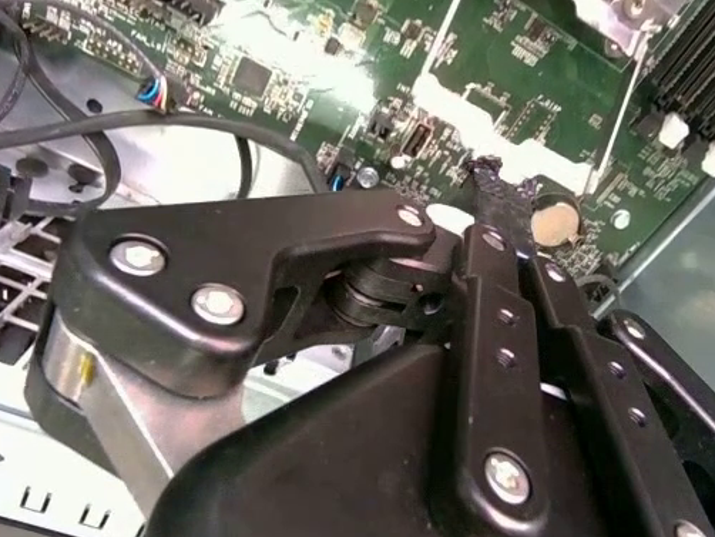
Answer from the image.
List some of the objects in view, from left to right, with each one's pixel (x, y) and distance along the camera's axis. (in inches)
1. black cable: [110, 163]; 7.7 in
2. black cable: [244, 151]; 8.3 in
3. black cable: [607, 282]; 8.9 in

